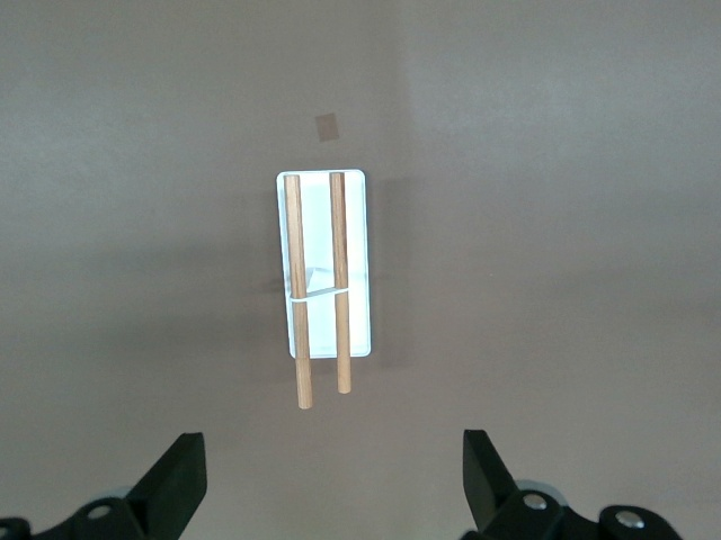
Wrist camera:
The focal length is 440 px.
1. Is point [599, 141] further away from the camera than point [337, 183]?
yes
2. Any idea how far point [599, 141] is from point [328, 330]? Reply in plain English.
I get 40.6 centimeters.
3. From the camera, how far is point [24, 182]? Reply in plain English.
Depth: 51.7 centimeters.
